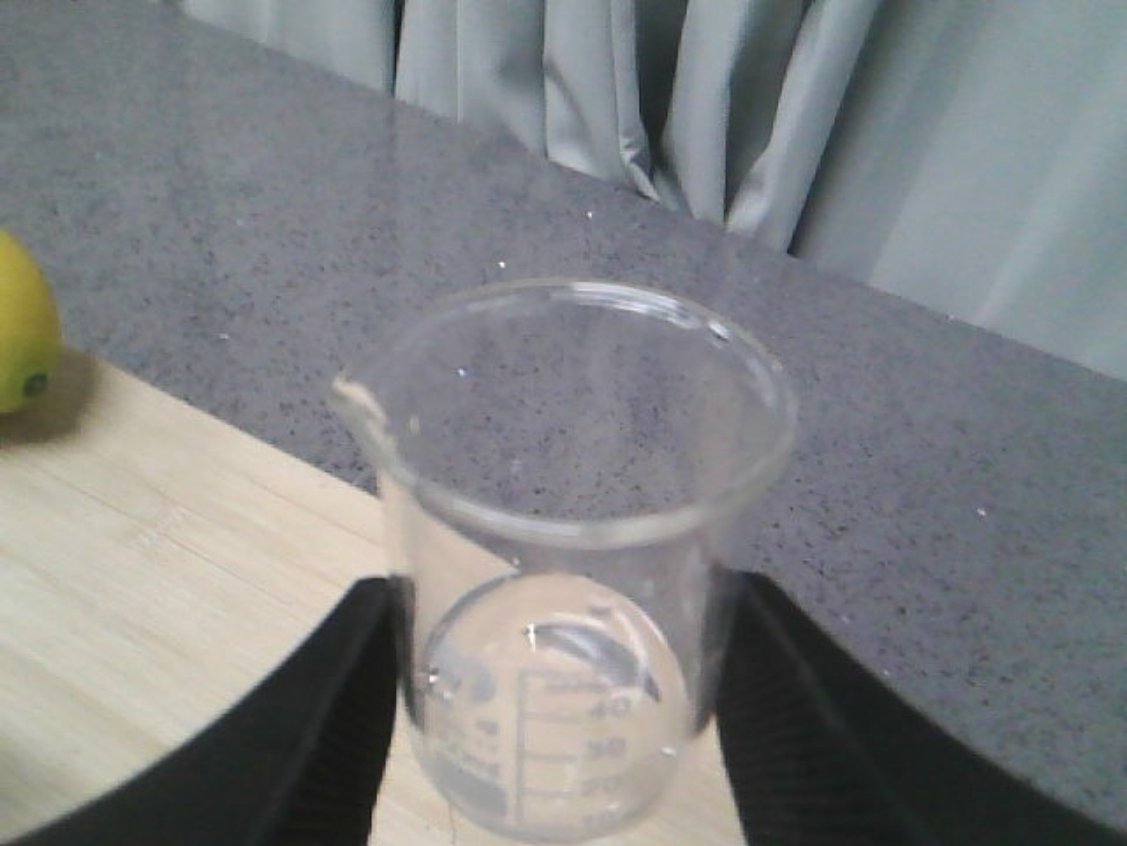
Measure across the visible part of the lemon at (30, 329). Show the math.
Real size ≈ 4.5 cm
Edge pixels: (30, 254), (30, 399)
Size in the image = 399 − 254 = 145 px
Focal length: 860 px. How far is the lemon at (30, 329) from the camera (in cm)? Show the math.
Distance from the camera = focal length × real size / size in the image = 860 × 4.5 / 145 = 26.7 cm
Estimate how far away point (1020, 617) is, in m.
0.320
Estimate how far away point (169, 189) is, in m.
0.446
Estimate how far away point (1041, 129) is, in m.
0.443
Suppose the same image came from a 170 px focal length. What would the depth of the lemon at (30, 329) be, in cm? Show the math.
Distance from the camera = focal length × real size / size in the image = 170 × 4.5 / 145 = 5.3 cm
